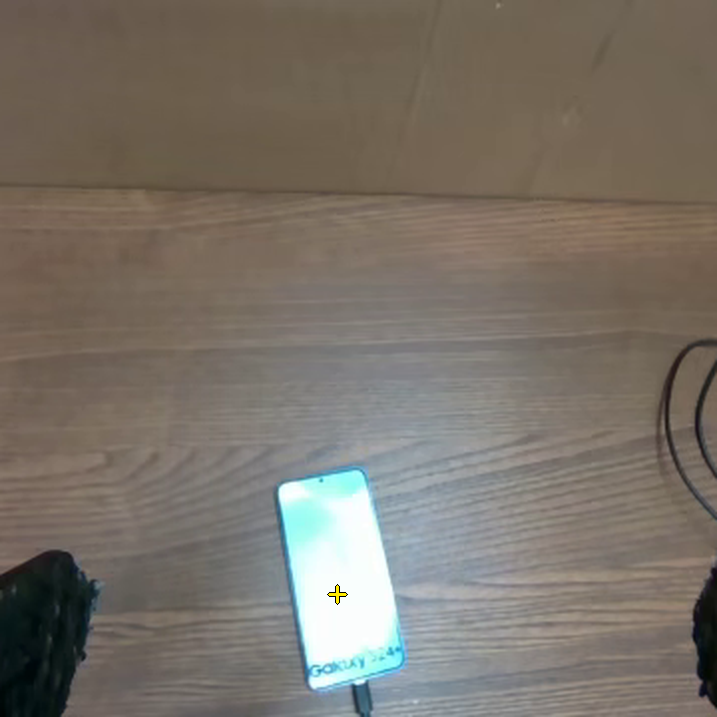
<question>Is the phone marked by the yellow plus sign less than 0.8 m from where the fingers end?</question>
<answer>Yep.</answer>
